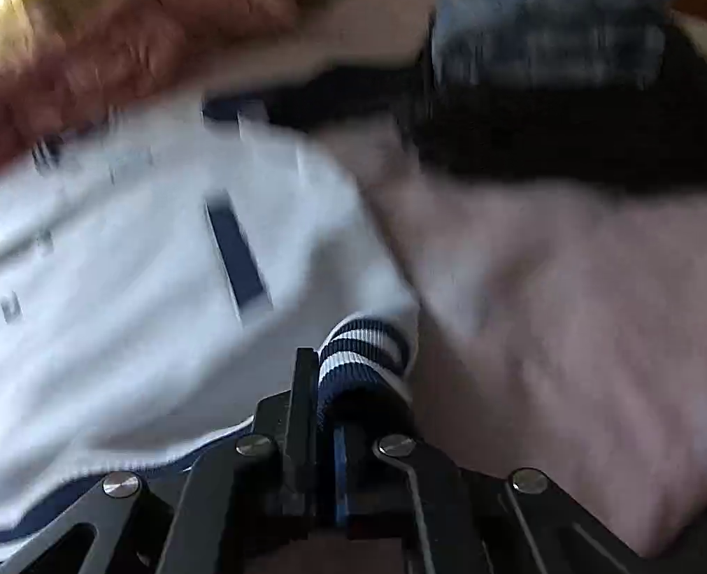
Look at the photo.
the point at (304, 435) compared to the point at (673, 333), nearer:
the point at (304, 435)
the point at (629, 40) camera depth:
192 mm
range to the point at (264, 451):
78 mm
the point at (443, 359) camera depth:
174 mm
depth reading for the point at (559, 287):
191 mm
